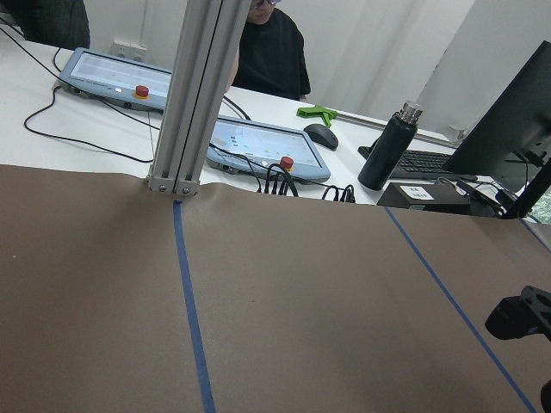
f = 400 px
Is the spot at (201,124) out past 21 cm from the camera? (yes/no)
Yes
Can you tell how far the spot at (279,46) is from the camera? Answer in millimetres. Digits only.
1409
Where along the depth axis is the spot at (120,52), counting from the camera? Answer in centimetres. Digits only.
223.8
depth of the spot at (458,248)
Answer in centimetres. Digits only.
73.0
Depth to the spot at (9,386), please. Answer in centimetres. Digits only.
31.0
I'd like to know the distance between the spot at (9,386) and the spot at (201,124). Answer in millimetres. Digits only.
333
